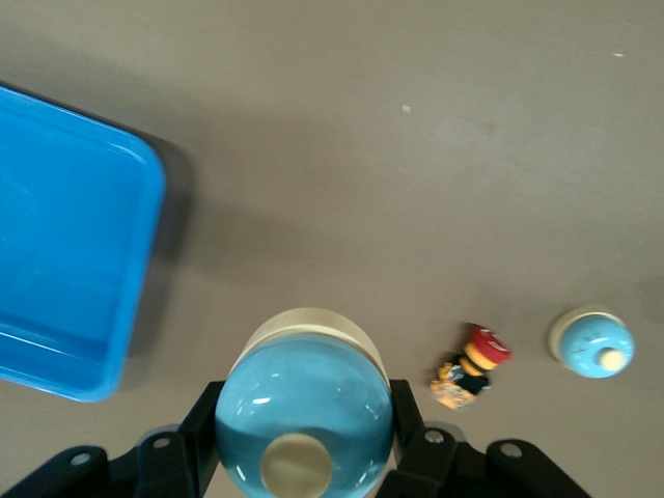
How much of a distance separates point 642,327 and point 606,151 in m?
0.175

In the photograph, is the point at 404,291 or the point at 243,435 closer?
the point at 243,435

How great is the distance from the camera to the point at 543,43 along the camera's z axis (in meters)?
0.309

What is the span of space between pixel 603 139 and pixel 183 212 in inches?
14.29

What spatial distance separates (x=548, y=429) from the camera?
16.29 inches

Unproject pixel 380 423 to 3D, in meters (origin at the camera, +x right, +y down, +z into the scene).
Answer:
(0.014, 0.053, 0.124)

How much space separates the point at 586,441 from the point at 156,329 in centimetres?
45.7

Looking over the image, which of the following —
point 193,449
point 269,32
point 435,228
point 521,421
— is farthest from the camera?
point 521,421

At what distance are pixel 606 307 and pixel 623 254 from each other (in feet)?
0.172

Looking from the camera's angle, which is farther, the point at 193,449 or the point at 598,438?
the point at 598,438

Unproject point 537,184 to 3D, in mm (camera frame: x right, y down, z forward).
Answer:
(174, -57, 341)

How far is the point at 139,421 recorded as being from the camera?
42.6 cm

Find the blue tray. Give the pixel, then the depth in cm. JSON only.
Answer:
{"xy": [145, 196], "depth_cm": 32.1}

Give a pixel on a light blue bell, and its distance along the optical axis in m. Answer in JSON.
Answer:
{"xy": [304, 409], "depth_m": 0.118}

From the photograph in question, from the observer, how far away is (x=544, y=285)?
36.8 centimetres

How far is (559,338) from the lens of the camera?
0.372 metres

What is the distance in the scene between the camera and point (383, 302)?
1.237 ft

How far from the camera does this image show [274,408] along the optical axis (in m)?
0.119

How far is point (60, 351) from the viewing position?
15.55 inches
